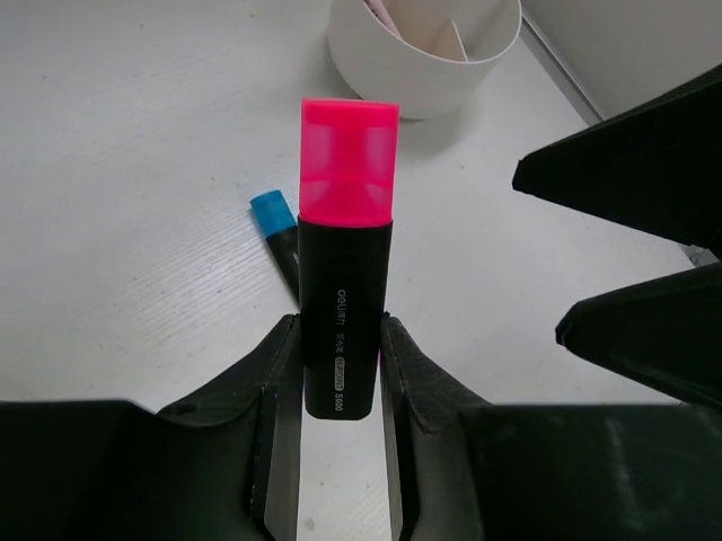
**From the camera, how far is the surface at (x=686, y=345), in cm? Number only.**
8.2

**How far off is the surface at (x=346, y=244) from whoever took this picture, in cm? Number only.**
12.5

**Find the distance between the surface at (x=560, y=367) and the camera. Measure in cm. Number only.**
39.5

**Estimate the real-world distance between the surface at (x=161, y=161) and the surface at (x=346, y=244). Measure in cm. Number only.**
26.8

**Which one's further back, the surface at (x=161, y=161) or the surface at (x=460, y=141)?**
surface at (x=460, y=141)

**How far away does the surface at (x=672, y=329) sit from the point where this was shot, in cm? Number only.**
8.1

**Report the depth value at the surface at (x=534, y=234). Measure in cm. Number only.**
42.5

**How far is the surface at (x=534, y=234) to the surface at (x=460, y=141), in cm? Number only.**
11.5

